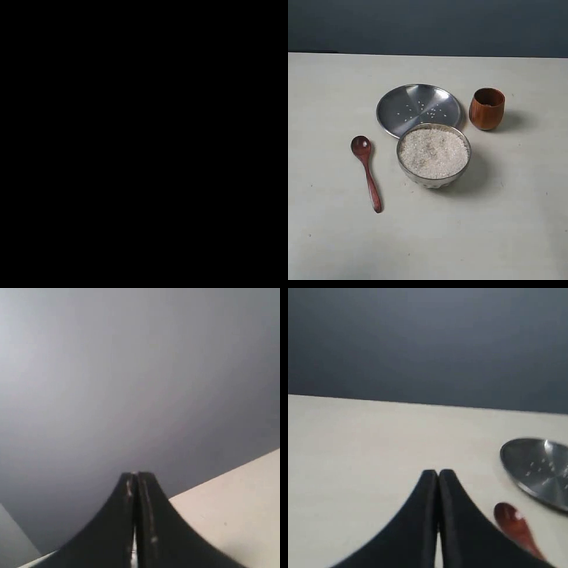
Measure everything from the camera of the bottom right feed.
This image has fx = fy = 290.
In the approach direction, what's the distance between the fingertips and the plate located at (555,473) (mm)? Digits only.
339

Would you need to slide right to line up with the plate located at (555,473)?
Yes.

